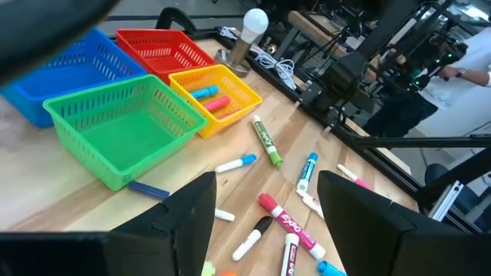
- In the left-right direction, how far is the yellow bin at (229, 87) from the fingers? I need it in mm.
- I'd say 47mm to the left.
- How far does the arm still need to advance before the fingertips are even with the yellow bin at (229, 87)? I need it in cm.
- Around 41.4cm forward.
